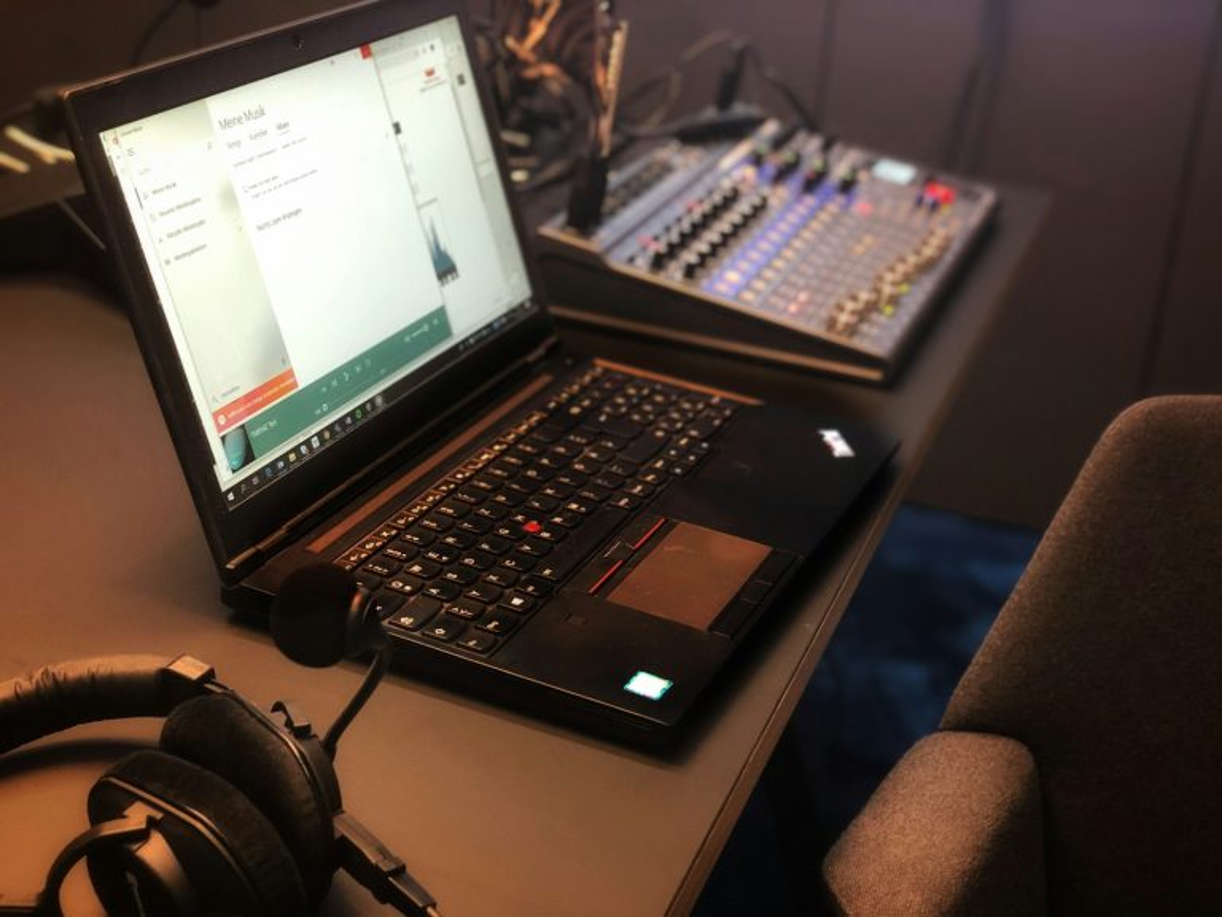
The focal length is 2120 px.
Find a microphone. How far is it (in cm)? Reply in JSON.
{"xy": [322, 642], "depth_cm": 96.6}
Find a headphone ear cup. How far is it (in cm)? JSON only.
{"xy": [261, 777], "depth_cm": 96.1}
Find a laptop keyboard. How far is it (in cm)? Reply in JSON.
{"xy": [530, 507], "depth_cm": 124.4}
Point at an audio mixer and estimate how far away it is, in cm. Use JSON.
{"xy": [769, 249], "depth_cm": 158.4}
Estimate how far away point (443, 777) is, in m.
1.070
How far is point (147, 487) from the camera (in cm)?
130.1
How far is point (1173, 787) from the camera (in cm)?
125.3
